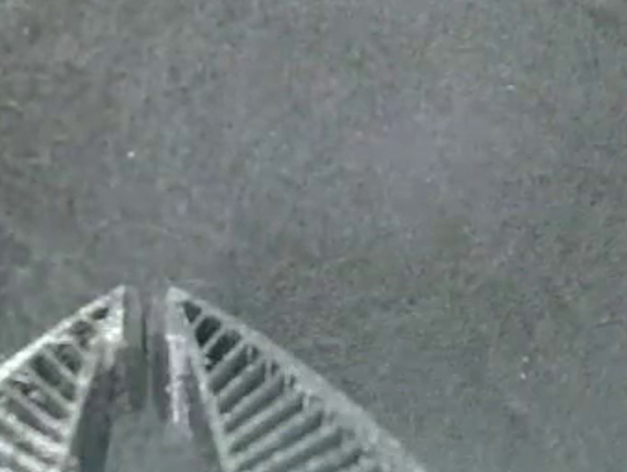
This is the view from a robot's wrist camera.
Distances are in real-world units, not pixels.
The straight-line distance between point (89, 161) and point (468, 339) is 8.5 cm.
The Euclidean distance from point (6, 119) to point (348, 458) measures 9.3 cm.
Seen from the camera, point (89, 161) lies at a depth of 15.4 cm.
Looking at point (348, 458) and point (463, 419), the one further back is point (463, 419).
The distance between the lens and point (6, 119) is 15.0 cm.
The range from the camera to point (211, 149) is 16.1 cm.
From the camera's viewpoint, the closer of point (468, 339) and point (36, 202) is point (36, 202).
